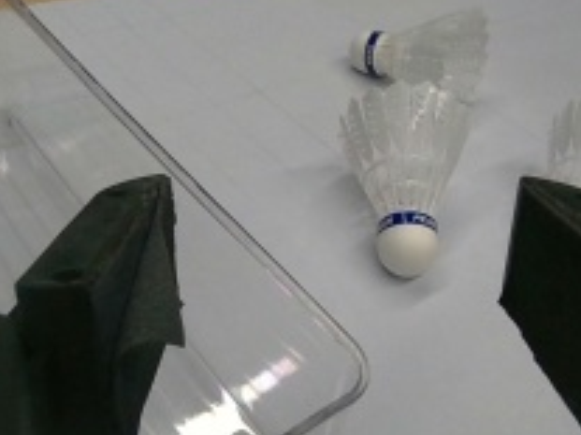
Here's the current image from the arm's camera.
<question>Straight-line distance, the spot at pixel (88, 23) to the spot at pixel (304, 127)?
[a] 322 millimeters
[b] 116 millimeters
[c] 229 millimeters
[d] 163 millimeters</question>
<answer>d</answer>
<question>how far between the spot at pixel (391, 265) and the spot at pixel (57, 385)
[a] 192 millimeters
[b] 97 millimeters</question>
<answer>a</answer>
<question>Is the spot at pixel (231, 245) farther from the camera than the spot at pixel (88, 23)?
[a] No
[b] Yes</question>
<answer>a</answer>
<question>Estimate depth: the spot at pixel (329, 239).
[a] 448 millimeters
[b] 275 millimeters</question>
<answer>b</answer>
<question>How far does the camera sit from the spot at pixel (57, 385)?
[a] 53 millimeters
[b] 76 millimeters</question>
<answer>b</answer>
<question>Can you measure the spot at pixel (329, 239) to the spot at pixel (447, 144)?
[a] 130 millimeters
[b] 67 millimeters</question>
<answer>b</answer>
